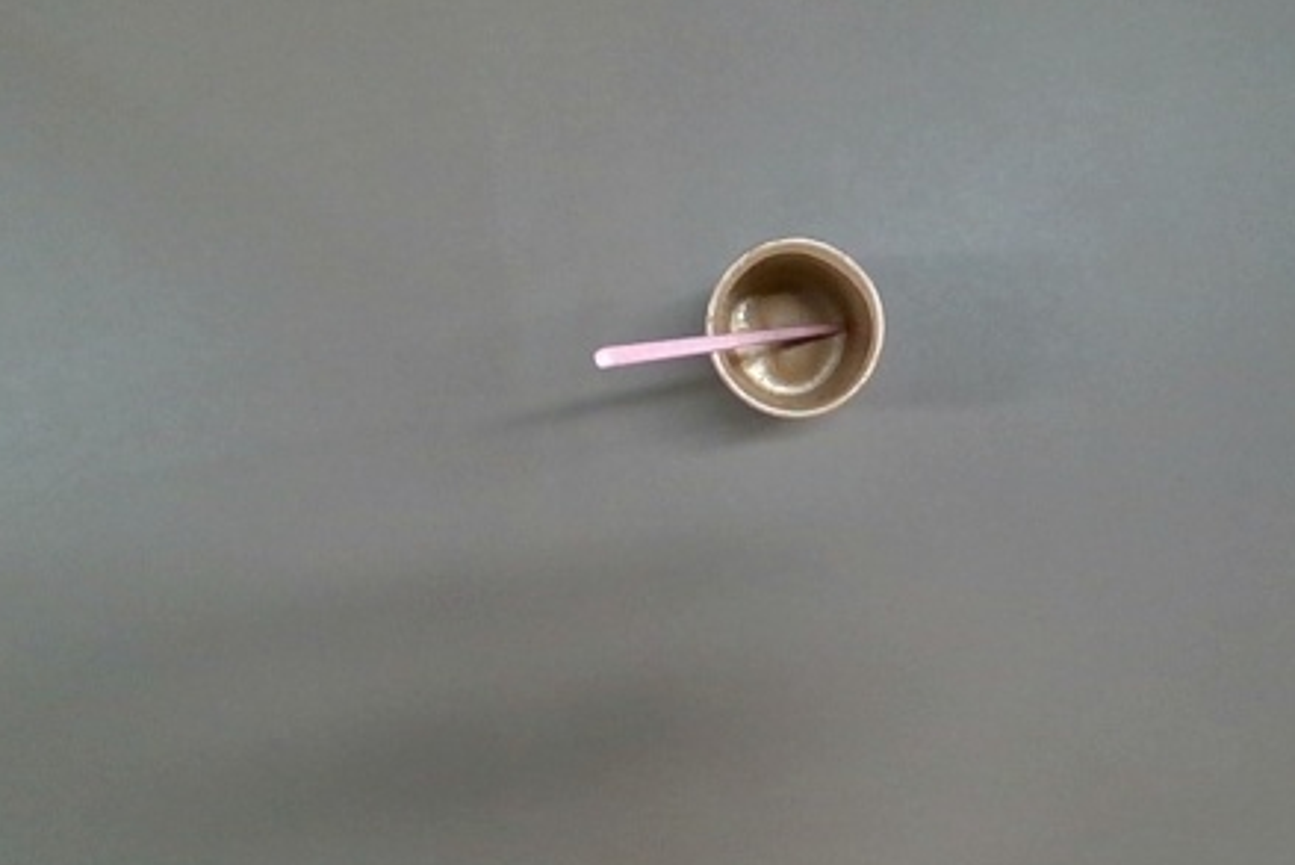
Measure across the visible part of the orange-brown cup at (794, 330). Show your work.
Physical size ≈ 9.4 cm
Endpoints: (794, 240), (794, 417)
Size in pixels = 417 - 240 = 177 px
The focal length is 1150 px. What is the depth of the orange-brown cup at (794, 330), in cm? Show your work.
Distance from the camera = focal length * physical size / size in pixels = 1150 * 9.4 / 177 = 61.1 cm
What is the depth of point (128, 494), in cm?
66.1
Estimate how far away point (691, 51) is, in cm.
62.0
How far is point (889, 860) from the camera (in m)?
0.677
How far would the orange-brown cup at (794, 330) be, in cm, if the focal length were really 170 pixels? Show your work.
Distance from the camera = focal length * physical size / size in pixels = 170 * 9.4 / 177 = 9.0 cm
